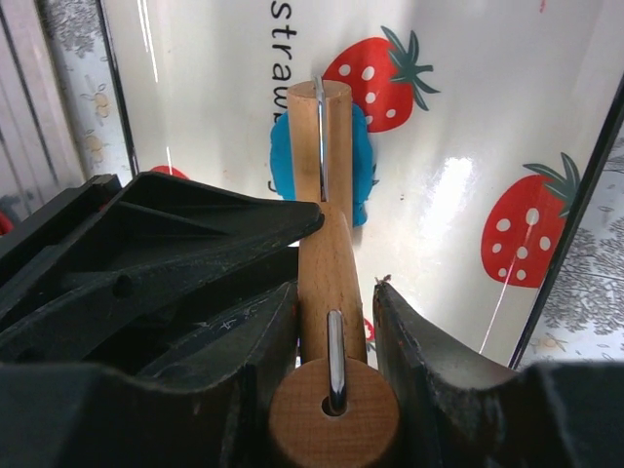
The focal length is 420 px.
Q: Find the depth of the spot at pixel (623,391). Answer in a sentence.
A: The depth is 3.0 cm.
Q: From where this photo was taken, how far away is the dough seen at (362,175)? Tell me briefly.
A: 23.7 cm.
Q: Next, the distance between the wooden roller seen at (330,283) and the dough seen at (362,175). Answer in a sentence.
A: My estimate is 10.8 cm.
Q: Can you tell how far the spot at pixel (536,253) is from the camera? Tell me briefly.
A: Looks like 22.5 cm.
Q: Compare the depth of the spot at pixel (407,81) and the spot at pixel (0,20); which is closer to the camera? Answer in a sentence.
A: The spot at pixel (407,81) sits closer.
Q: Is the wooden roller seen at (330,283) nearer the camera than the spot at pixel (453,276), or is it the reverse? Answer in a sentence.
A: The closer one is the wooden roller seen at (330,283).
